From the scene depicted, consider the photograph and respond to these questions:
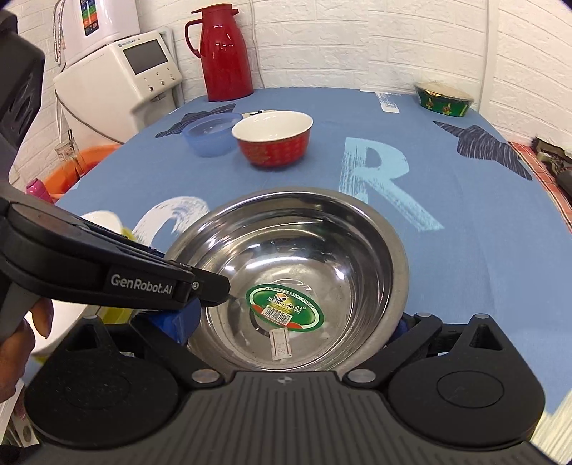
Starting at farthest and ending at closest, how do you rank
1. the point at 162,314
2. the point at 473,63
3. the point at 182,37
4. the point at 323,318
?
the point at 182,37 → the point at 473,63 → the point at 323,318 → the point at 162,314

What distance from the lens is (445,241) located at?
0.751 feet

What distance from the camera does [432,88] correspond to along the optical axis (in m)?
0.508

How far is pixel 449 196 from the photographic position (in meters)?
0.278

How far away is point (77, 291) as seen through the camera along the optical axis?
61 mm

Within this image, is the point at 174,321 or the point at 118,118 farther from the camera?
the point at 118,118

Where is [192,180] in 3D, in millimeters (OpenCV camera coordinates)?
(-130, -72, 348)

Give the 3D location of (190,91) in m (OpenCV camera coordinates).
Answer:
(-0.331, -0.489, 0.782)

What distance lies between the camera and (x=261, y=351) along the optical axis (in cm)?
13.0

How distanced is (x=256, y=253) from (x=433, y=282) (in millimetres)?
150

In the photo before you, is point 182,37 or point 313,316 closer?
point 313,316

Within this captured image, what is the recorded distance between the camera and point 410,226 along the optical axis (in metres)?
0.249

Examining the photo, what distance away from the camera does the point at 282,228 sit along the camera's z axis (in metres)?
0.162

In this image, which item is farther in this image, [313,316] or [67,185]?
[67,185]

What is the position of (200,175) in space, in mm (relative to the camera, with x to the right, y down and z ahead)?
(-121, -81, 356)

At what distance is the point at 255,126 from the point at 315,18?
477mm

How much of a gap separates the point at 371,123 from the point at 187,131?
0.326m

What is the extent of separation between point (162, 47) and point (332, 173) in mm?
761

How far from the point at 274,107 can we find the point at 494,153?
1.559ft

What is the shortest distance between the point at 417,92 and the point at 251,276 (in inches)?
24.52

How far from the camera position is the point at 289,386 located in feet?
0.175

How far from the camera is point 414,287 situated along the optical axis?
0.651 feet

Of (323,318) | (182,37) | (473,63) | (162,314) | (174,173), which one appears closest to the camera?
(162,314)
